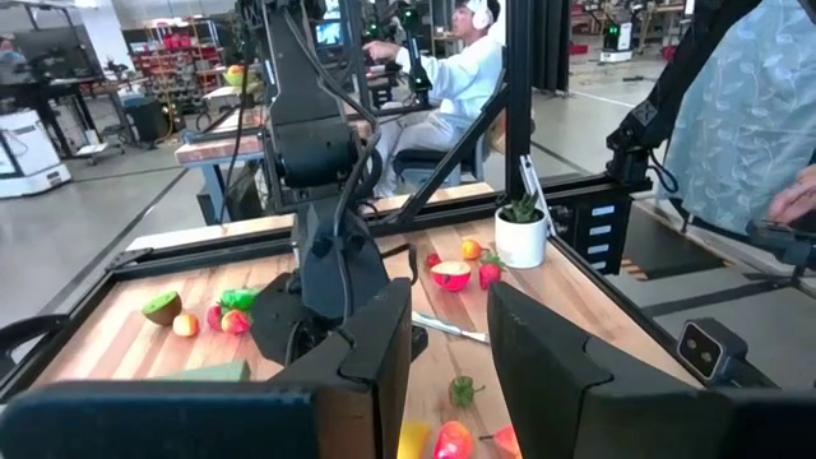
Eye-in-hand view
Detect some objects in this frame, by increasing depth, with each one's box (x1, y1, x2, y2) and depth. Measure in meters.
green toy vegetable: [449, 376, 484, 408]; 0.420 m
orange toy fruit: [172, 314, 200, 338]; 0.543 m
red toy fruit: [205, 305, 222, 330]; 0.552 m
kiwi half: [142, 292, 182, 326]; 0.563 m
red toy fruit: [431, 261, 472, 292]; 0.569 m
strawberry: [479, 251, 504, 289]; 0.580 m
white plant pot: [495, 208, 548, 269]; 0.600 m
orange toy fruit: [462, 240, 482, 260]; 0.646 m

